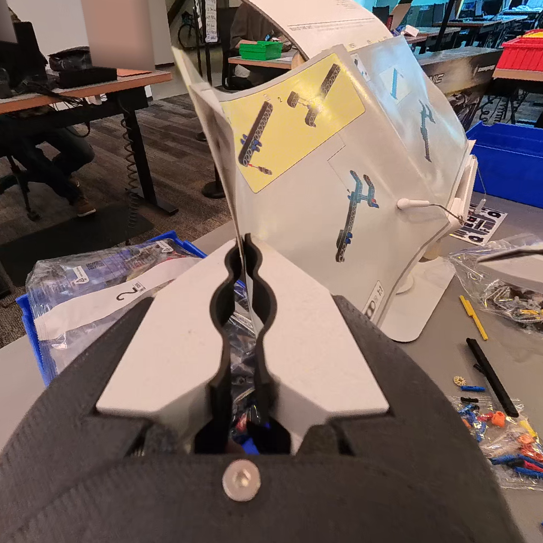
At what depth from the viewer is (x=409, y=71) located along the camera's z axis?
422 mm

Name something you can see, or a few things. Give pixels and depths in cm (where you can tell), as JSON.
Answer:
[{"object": "stand", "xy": [406, 319], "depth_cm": 45.4}, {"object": "blue bin", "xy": [24, 308]}, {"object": "instruction booklet", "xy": [331, 183], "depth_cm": 22.4}, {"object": "yellow axle", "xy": [474, 317], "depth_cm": 46.1}, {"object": "black axle", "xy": [491, 378], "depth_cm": 38.0}, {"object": "open bag", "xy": [515, 448], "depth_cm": 33.1}]

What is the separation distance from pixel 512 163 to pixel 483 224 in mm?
156

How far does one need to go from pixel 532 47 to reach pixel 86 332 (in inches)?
85.96

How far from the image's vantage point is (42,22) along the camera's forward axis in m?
2.994

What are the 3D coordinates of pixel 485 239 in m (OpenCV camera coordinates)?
(0.398, -0.060, 0.612)

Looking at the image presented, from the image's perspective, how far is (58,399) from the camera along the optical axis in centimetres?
6.2

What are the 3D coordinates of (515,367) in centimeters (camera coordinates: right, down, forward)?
(29.9, 12.0, 40.7)

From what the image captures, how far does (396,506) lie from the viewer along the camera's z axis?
0.048 metres

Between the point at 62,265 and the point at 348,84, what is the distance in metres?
0.337

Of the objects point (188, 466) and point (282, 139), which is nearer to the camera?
point (188, 466)

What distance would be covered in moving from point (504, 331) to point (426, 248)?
0.258 metres

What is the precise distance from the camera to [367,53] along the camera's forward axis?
33.6cm

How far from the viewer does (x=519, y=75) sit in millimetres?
1575

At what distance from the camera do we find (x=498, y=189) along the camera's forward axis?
0.735 metres

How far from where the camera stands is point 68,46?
10.661 ft

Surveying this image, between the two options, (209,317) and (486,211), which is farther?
(486,211)

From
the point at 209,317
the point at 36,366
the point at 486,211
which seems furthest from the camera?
the point at 486,211
